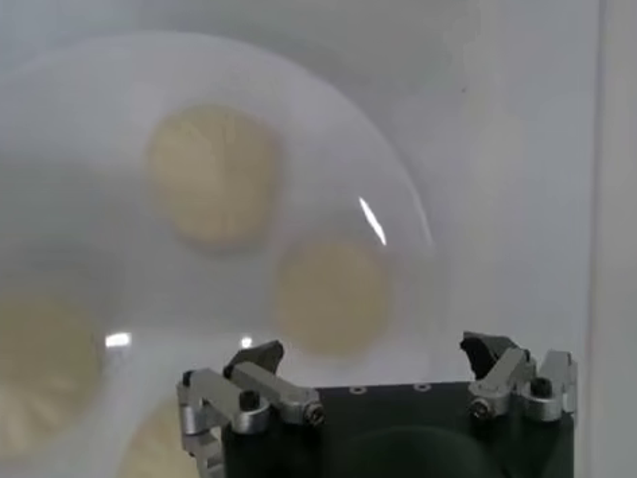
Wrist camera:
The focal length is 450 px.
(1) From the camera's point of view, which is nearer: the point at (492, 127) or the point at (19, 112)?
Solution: point at (19, 112)
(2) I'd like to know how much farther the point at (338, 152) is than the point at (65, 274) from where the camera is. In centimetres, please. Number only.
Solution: 5.0
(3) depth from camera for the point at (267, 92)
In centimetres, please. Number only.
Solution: 29.5
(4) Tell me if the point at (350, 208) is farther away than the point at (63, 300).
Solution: yes
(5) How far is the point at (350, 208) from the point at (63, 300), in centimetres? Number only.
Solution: 18.6
